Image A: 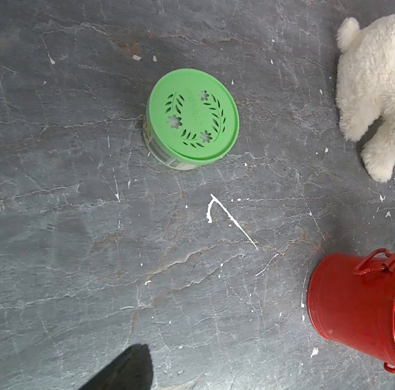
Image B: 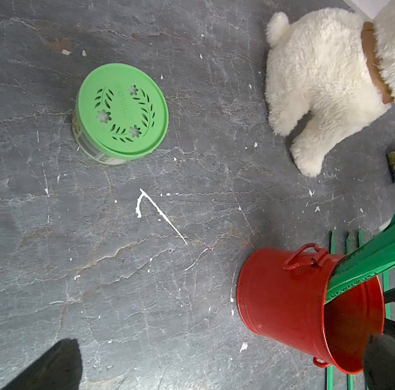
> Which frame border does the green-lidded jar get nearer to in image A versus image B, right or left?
right
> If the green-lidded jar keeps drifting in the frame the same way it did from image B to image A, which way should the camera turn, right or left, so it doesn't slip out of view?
right
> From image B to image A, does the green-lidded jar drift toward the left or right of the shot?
right
